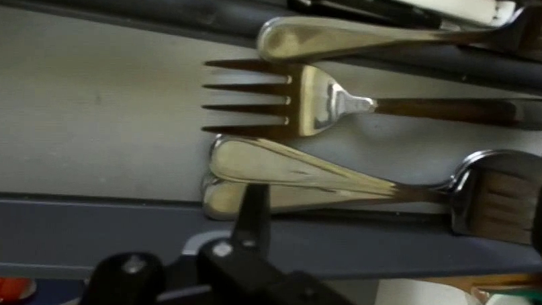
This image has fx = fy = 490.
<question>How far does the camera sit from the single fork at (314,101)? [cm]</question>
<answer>About 25.8 centimeters</answer>
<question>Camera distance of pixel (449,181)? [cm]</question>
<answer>About 28.5 centimeters</answer>
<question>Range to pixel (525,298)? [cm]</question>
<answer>About 30.5 centimeters</answer>
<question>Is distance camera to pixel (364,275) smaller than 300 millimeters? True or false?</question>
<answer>True</answer>
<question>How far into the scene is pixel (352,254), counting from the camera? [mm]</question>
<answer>About 259 millimeters</answer>
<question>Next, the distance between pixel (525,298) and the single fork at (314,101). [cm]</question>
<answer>About 19.1 centimeters</answer>
